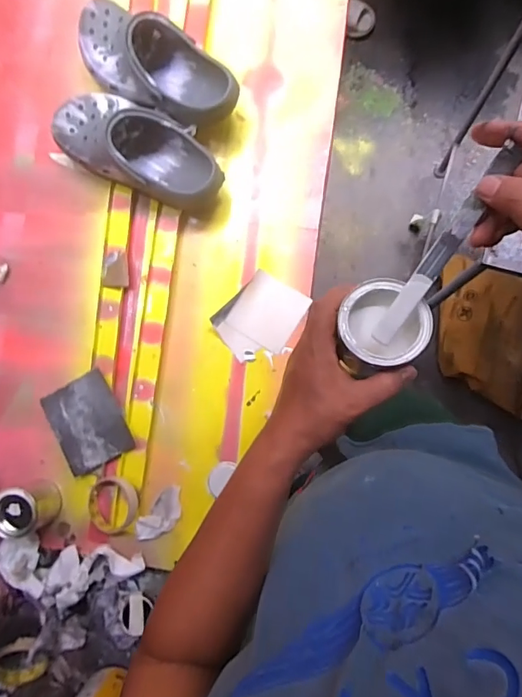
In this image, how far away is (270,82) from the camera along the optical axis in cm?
76.3

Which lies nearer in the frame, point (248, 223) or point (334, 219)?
point (248, 223)

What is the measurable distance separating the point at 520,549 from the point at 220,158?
0.683 meters

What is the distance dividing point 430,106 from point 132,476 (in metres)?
1.573

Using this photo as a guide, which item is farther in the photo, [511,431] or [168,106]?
[511,431]

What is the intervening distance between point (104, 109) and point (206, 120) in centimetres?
15.9

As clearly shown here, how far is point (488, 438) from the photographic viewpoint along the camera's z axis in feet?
2.065

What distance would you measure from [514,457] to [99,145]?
137.6 centimetres

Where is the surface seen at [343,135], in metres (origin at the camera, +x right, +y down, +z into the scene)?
(0.287, -0.737, 1.594)

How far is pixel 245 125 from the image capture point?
0.762m

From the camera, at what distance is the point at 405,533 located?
0.340m

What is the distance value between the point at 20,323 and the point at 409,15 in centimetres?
166.8

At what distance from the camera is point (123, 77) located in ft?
2.338

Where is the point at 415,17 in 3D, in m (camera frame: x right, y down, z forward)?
(0.538, -1.150, 1.599)

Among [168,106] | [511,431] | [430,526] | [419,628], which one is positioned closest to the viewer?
[419,628]

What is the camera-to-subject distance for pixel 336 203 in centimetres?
155.5

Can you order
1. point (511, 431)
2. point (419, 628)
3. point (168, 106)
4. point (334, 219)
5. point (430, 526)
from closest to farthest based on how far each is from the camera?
point (419, 628)
point (430, 526)
point (168, 106)
point (511, 431)
point (334, 219)

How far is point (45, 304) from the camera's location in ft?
2.559

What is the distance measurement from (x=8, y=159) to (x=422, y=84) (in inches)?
57.39

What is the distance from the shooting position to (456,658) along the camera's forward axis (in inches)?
9.38

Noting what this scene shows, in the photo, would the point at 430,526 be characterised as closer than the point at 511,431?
Yes

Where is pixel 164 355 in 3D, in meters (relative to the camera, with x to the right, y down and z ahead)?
(-0.157, 0.012, 0.742)

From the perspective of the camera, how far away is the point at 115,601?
2.383 ft
